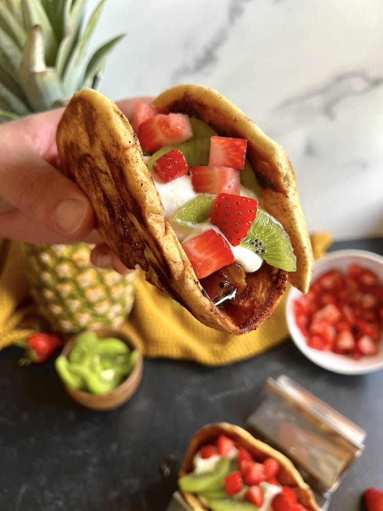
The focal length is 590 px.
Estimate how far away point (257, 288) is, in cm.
23.3
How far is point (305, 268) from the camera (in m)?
0.224
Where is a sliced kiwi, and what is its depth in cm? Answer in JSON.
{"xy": [190, 145], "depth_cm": 23.8}
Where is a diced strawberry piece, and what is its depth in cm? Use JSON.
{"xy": [164, 131], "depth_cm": 23.4}
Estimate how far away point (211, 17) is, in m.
0.319
